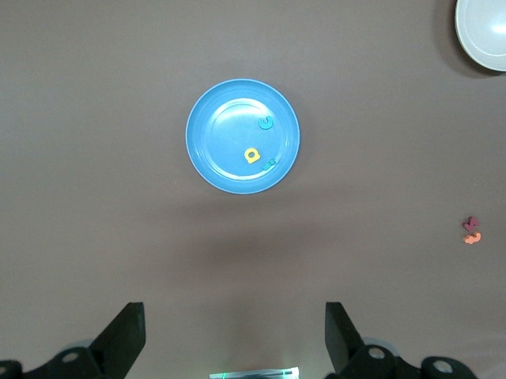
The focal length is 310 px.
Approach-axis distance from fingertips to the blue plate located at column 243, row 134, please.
15.6 in.
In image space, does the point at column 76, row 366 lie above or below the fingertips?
Below.
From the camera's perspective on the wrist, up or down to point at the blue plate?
Up.
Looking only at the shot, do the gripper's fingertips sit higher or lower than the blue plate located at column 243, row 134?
Lower.
